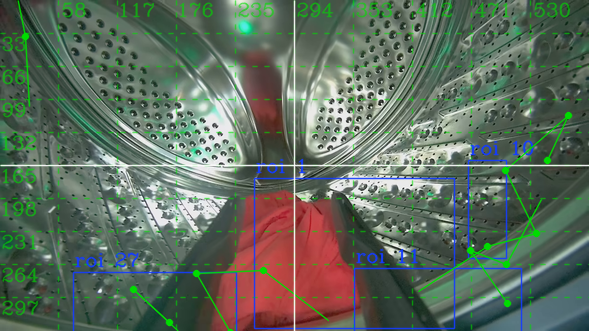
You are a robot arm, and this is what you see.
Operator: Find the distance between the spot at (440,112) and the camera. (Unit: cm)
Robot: 23.9 centimeters
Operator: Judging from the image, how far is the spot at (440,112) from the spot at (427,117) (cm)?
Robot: 1.4 centimeters
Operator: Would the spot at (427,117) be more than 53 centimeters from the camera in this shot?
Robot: no
